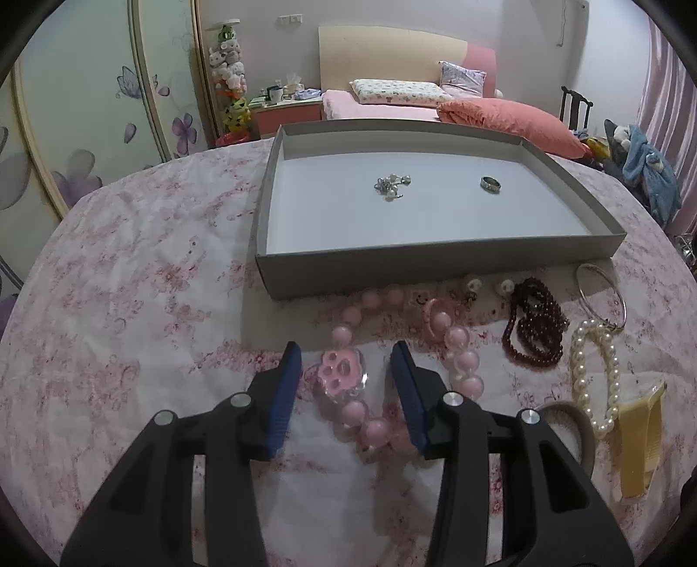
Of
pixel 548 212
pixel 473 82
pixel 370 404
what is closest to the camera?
pixel 370 404

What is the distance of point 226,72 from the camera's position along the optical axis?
1.243 m

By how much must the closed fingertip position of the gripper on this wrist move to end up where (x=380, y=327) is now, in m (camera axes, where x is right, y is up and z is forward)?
(0.017, 0.013, 0.006)

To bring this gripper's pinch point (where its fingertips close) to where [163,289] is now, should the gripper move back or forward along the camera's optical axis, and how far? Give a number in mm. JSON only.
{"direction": "forward", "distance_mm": 21}

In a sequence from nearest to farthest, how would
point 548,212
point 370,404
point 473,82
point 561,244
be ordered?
point 370,404 → point 561,244 → point 548,212 → point 473,82

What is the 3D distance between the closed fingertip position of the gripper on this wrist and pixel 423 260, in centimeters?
6.2

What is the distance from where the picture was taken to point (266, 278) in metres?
0.131

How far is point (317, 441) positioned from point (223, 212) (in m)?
0.186

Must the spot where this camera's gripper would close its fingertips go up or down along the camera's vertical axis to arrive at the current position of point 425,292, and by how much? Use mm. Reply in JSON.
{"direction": "up", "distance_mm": 30}

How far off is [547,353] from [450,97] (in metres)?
1.883

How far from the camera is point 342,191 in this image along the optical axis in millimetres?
214

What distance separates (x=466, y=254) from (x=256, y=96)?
2129 mm

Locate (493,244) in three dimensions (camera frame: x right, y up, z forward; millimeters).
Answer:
(81, 22, 132)

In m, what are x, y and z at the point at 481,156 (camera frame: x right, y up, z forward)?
(0.167, 0.160, 0.277)

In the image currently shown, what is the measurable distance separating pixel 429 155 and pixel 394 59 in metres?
1.937

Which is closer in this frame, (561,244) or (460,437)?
(460,437)

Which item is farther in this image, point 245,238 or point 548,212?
point 548,212

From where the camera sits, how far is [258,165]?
0.255 metres

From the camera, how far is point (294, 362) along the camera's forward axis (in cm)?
10.9

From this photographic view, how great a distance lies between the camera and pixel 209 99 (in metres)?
1.449

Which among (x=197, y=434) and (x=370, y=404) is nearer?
(x=197, y=434)

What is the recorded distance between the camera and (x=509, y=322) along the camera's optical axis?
0.136 metres

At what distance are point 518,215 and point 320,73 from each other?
6.516 feet

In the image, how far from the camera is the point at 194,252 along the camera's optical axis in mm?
172

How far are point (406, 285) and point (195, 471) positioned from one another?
0.490ft

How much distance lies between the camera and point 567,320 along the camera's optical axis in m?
0.132

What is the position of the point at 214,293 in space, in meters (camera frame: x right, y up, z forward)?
(-0.082, -0.005, 0.149)
